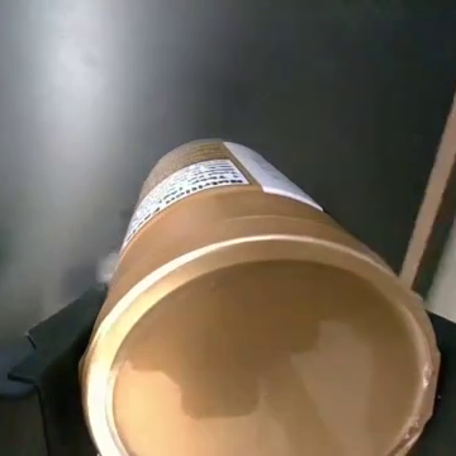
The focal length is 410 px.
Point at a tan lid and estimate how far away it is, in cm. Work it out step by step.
Pixel: (261, 355)
Opposite edges: (91, 345), (433, 345)
Apparent size = 433 − 91 = 342 px
Physical size ≈ 5.9 cm
Distance from the camera = focal length × physical size / apparent size = 410 × 5.9 / 342 = 7.1 cm
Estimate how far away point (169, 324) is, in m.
0.071
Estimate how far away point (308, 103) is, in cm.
26.0
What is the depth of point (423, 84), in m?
0.254
